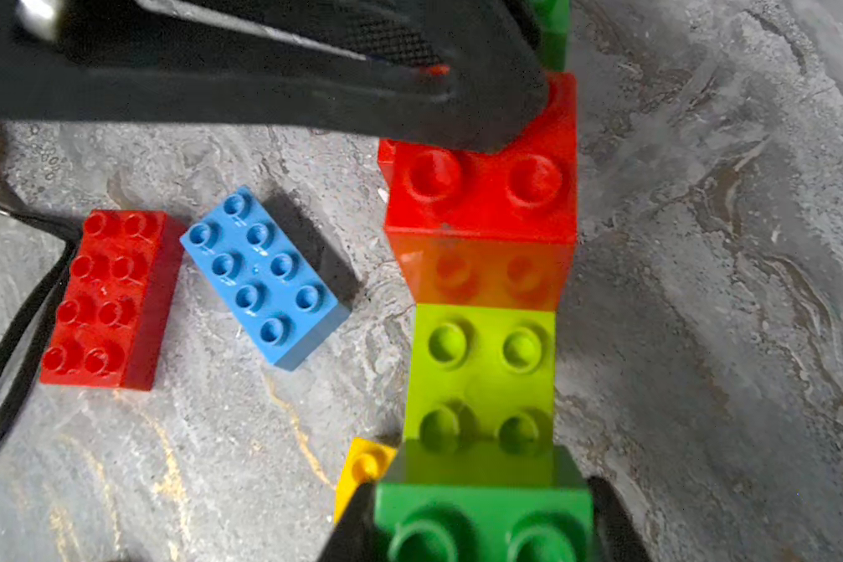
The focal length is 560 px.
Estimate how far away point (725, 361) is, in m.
0.213
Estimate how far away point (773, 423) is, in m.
0.204
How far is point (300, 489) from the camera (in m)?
0.205
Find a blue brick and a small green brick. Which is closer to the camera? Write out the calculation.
Blue brick: at (247, 258), depth: about 21.7 cm
Small green brick: at (481, 390), depth: about 10.7 cm
Comparison: 10.7 < 21.7
Closer to the camera: small green brick
